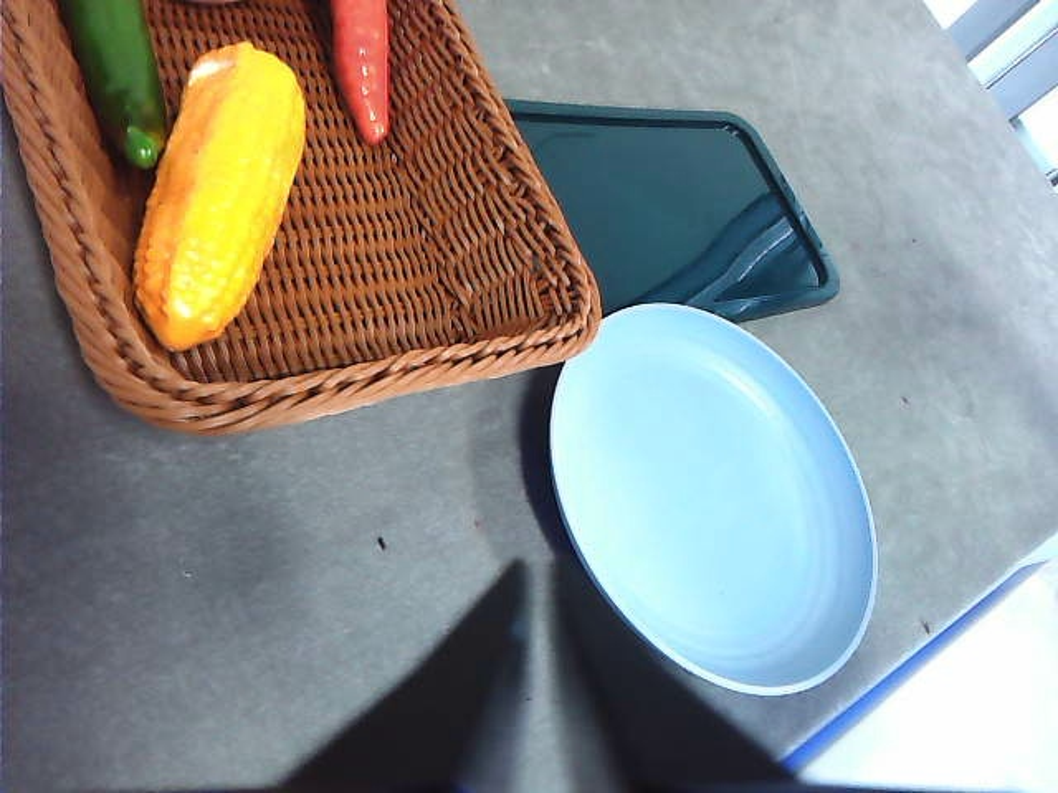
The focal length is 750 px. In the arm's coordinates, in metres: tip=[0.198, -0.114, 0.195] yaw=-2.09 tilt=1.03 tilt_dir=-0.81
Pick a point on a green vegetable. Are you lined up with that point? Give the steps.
Green vegetable: pixel (116, 68)
Where the gripper would land if lowered vertically: (314, 756)
Error right in the picture ≈ -0.130 m
Error up in the picture ≈ 0.234 m
Picture right, in the arm's axes = (cos(yaw), sin(yaw)) = (cos(-2.09), sin(-2.09)) = (-0.496, -0.868)
Picture up, in the arm's axes = (-sin(yaw), cos(yaw)) = (0.868, -0.496)
Move = error right × picture right + error up × picture up = -0.130 × (-0.496, -0.868) + 0.234 × (0.868, -0.496) = (0.268, -0.003) m
Goal = tip + move = (0.198, -0.114) + (0.268, -0.003) = (0.466, -0.117) m
Distance to move = √(0.268² + (-0.003)²) = 0.268 m
Lined up (within 0.02 m)? 0.268 ≥ 0.02, so no
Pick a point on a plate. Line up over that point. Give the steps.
Plate: pixel (711, 498)
Where the gripper would land if lowered vertically: (314, 756)
Error right in the picture ≈ 0.185 m
Error up in the picture ≈ 0.137 m
Picture right, in the arm's axes = (cos(yaw), sin(yaw)) = (cos(-2.09), sin(-2.09)) = (-0.496, -0.868)
Picture up, in the arm's axes = (-sin(yaw), cos(yaw)) = (0.868, -0.496)
Move = error right × picture right + error up × picture up = 0.185 × (-0.496, -0.868) + 0.137 × (0.868, -0.496) = (0.027, -0.229) m
Goal = tip + move = (0.198, -0.114) + (0.027, -0.229) = (0.225, -0.343) m
Distance to move = √(0.027² + (-0.229)²) = 0.231 m
Lined up to begin with (within 0.02 m)? 0.231 ≥ 0.02, so no
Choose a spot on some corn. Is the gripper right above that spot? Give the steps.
Corn: pixel (220, 189)
Where the gripper would land if lowered vertically: (314, 756)
Error right in the picture ≈ -0.078 m
Error up in the picture ≈ 0.173 m
Picture right, in the arm's axes = (cos(yaw), sin(yaw)) = (cos(-2.09), sin(-2.09)) = (-0.496, -0.868)
Picture up, in the arm's axes = (-sin(yaw), cos(yaw)) = (0.868, -0.496)
Move = error right × picture right + error up × picture up = -0.078 × (-0.496, -0.868) + 0.173 × (0.868, -0.496) = (0.189, -0.018) m
Goal = tip + move = (0.198, -0.114) + (0.189, -0.018) = (0.387, -0.132) m
Distance to move = √(0.189² + (-0.018)²) = 0.190 m
Lined up (within 0.02 m)? 0.190 ≥ 0.02, so no
